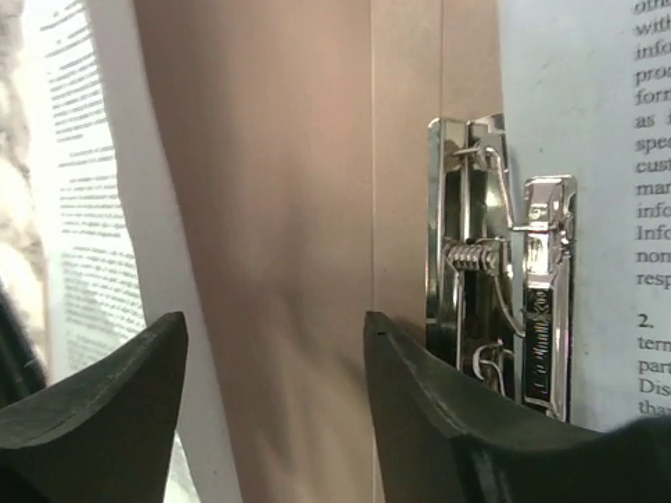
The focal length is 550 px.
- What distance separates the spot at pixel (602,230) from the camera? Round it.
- 12 centimeters
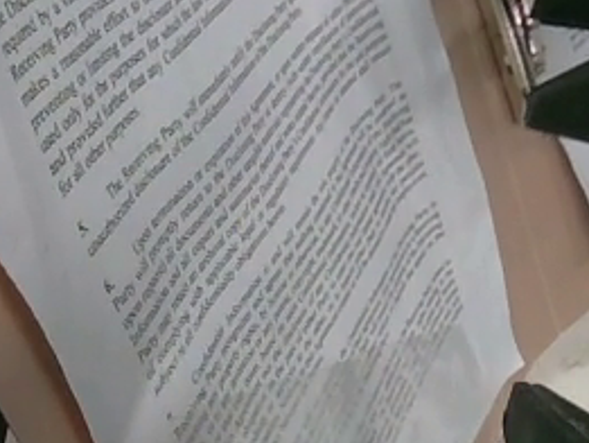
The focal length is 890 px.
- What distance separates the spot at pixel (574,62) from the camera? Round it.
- 35 centimeters
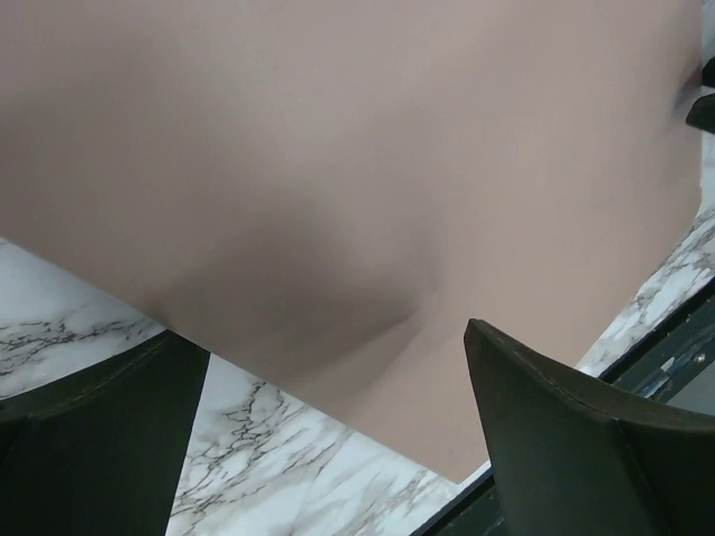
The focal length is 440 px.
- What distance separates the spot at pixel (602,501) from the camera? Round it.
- 7 centimeters
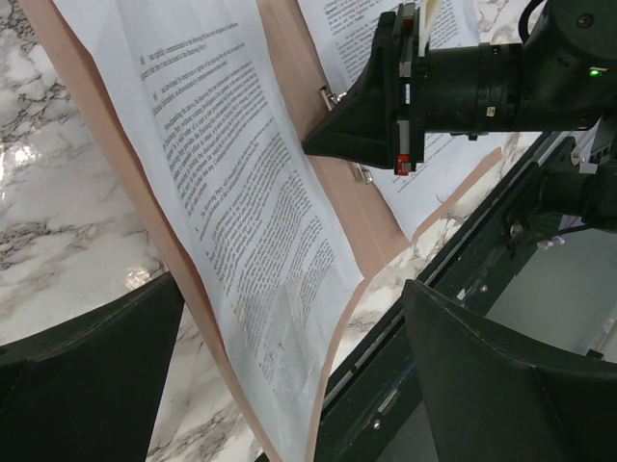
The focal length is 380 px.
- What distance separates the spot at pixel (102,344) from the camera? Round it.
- 9 centimeters
